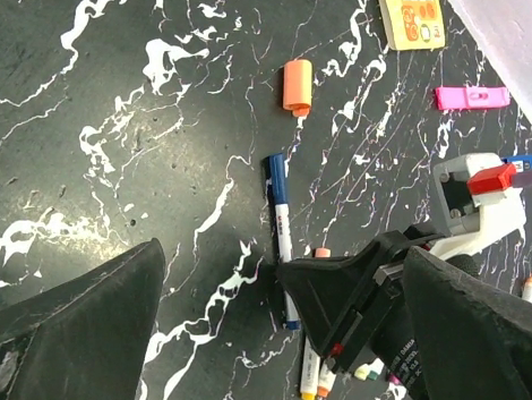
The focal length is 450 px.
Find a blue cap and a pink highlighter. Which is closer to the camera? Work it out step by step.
Blue cap: at (277, 159), depth ≈ 35.0 cm
Pink highlighter: at (454, 99), depth ≈ 53.3 cm
Compare the depths: 35.0 < 53.3
Answer: blue cap
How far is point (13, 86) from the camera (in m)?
0.250
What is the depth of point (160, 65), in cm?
30.8
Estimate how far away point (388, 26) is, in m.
0.468
